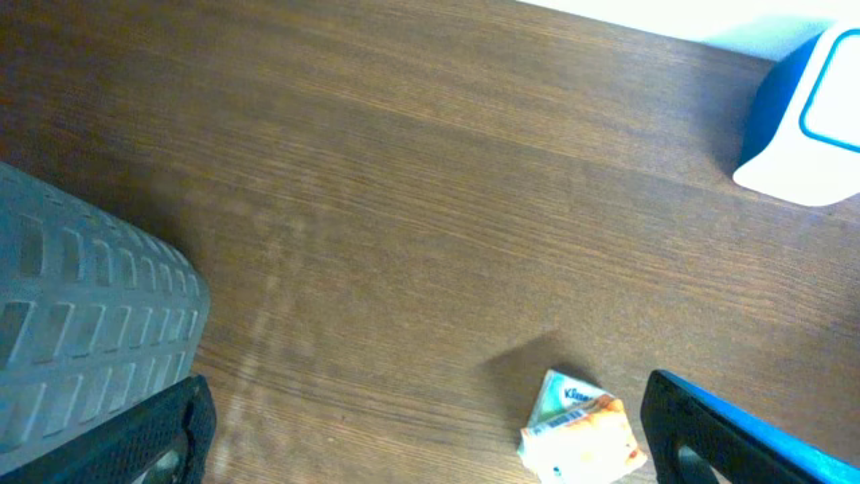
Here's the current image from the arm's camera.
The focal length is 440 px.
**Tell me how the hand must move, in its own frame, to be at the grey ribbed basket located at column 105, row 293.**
16.8 centimeters left, 5.0 centimeters down, 11.8 centimeters forward

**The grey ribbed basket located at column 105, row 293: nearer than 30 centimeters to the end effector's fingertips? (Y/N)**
Y

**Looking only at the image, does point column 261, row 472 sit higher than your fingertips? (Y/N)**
N

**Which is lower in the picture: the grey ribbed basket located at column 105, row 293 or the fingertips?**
the fingertips

